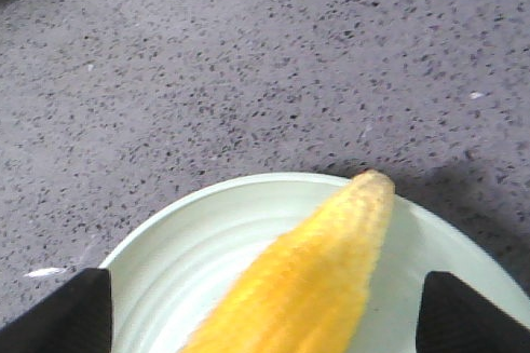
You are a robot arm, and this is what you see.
How far would the fingers have to move in a straight line to touch the white plate seen at (175, 266)?
Answer: 8.9cm
